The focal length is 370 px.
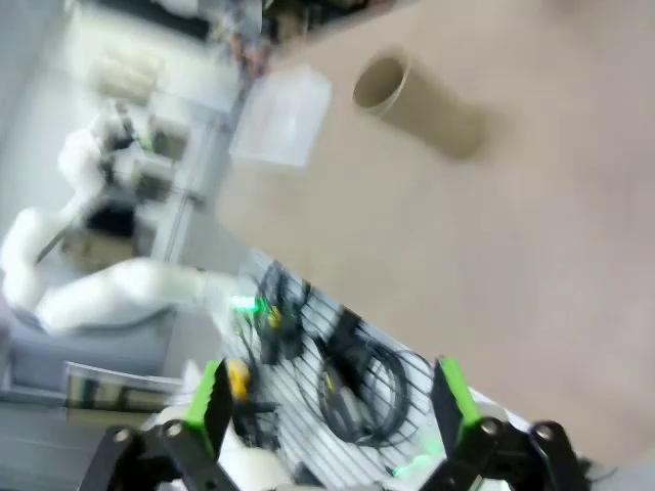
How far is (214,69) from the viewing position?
140.82 inches

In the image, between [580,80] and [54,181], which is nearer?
[580,80]

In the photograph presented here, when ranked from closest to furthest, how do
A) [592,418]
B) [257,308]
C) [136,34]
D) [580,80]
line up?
1. [592,418]
2. [580,80]
3. [257,308]
4. [136,34]

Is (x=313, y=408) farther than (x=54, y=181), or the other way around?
(x=54, y=181)

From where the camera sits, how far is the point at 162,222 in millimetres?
3859

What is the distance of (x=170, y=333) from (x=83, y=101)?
2.81 metres

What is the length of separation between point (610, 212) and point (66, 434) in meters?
3.59

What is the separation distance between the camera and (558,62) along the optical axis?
0.35m

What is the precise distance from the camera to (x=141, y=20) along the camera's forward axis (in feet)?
9.76

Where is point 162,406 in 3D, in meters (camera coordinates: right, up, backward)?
(-0.532, -0.469, -1.038)

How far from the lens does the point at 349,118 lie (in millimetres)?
661

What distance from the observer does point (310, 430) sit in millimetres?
779

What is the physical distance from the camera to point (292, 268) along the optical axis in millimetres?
701

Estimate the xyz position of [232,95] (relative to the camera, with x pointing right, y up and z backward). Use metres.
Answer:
(-1.039, 1.748, -3.636)

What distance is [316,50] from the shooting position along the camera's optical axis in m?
0.83

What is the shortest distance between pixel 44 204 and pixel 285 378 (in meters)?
3.60

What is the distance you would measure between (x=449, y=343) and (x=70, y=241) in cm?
398.4

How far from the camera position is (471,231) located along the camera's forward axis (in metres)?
0.42

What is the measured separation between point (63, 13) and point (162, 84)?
1.45 metres

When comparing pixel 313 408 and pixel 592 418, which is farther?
pixel 313 408

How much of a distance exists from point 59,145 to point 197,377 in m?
3.23

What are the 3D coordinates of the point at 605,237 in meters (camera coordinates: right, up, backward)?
(0.268, 0.021, -0.292)

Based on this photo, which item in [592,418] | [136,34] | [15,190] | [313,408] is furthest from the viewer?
[136,34]
